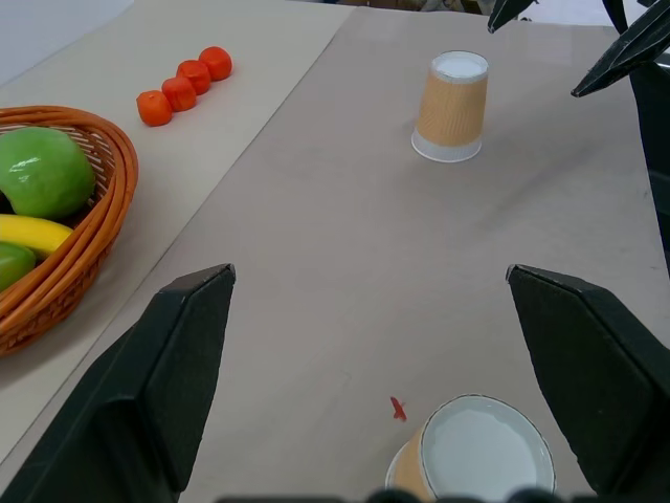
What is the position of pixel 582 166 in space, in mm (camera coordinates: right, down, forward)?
(235, -83, 389)

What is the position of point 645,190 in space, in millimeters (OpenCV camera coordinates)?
(278, -57, 364)

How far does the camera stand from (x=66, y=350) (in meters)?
0.29

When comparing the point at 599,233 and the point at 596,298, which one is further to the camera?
the point at 599,233

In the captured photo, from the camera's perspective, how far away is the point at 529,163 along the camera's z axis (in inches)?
15.50

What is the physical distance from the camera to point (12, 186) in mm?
299

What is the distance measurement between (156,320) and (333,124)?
41.6 cm

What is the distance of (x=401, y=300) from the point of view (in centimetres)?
30.4

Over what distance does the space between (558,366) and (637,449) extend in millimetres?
20

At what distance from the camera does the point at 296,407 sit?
0.848 ft

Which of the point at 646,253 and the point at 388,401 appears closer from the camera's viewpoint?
the point at 388,401

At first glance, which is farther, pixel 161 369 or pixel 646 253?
pixel 646 253

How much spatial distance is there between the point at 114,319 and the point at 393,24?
0.56 m

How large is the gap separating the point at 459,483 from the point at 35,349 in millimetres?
295

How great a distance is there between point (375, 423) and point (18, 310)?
8.62 inches

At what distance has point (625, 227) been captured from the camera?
13.24 inches

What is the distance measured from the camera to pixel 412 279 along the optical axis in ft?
1.03

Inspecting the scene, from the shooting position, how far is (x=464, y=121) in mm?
374

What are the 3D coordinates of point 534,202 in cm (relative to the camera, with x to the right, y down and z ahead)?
(17.5, -4.5, 36.0)

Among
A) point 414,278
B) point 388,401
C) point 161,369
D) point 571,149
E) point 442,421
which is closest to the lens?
point 161,369

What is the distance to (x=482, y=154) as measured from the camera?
407mm

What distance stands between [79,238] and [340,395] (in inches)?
7.74

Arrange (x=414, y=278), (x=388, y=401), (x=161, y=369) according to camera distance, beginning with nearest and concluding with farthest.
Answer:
(x=161, y=369) → (x=388, y=401) → (x=414, y=278)
